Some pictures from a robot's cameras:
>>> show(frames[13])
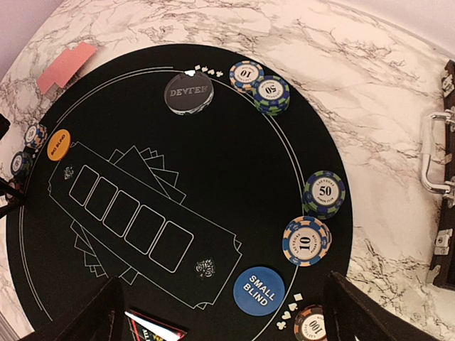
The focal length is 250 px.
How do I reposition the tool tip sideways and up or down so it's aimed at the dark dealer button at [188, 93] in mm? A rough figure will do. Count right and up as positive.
[-39, 45]
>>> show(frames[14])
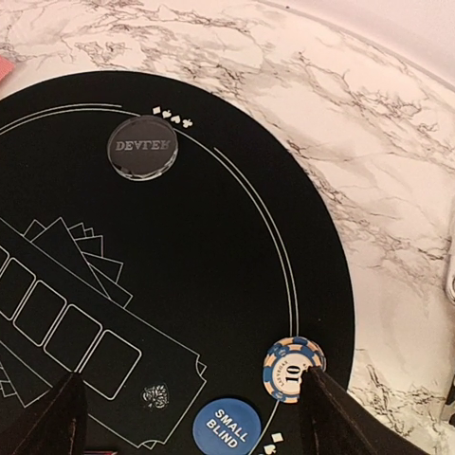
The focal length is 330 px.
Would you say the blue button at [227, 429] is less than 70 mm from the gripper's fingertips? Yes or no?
no
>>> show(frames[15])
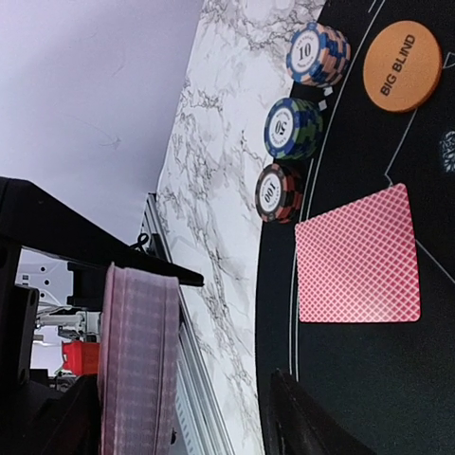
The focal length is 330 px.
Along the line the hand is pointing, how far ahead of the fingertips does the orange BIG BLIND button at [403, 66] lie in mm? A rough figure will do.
78
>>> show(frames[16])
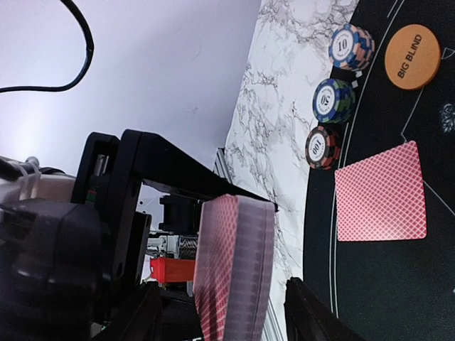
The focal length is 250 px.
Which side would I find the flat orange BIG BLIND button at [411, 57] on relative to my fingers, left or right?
right
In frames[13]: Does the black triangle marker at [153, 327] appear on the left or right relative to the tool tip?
left
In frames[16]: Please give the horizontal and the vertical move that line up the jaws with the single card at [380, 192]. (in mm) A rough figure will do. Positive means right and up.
[114, 6]
